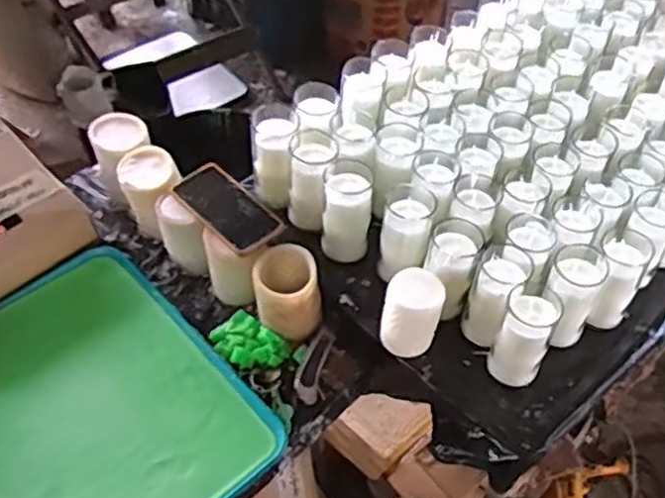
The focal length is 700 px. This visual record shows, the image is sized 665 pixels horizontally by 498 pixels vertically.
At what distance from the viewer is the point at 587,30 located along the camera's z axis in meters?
1.15

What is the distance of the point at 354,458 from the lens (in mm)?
1199

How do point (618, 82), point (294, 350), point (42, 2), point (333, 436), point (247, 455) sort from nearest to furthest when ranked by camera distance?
point (247, 455) < point (294, 350) < point (618, 82) < point (333, 436) < point (42, 2)

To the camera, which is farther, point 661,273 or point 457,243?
point 661,273

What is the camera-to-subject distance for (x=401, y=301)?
32.94 inches

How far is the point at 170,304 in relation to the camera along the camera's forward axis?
993 mm

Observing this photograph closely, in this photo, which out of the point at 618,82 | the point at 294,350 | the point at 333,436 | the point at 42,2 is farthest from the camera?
the point at 42,2

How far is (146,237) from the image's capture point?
1075mm

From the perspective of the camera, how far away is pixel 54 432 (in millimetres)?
873

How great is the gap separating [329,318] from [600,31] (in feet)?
2.13

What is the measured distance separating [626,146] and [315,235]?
1.502 ft

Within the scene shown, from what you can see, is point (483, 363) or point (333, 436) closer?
point (483, 363)

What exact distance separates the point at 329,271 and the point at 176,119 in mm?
951

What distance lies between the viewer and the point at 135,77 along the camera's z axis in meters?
1.81

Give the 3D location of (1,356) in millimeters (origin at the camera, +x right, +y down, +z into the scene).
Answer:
(-425, 144, 947)

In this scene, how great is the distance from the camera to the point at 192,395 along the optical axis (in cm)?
90.5

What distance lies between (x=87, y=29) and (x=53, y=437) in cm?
174.4

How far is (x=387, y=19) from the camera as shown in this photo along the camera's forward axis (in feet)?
6.68

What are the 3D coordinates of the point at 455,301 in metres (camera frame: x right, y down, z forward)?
(0.162, 0.070, 0.907)

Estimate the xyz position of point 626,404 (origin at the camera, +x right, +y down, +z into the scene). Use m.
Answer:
(0.709, 0.374, 1.602)

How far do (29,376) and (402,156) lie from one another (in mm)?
561

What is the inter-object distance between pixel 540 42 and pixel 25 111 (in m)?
1.74

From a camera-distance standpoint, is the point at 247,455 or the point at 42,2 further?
the point at 42,2
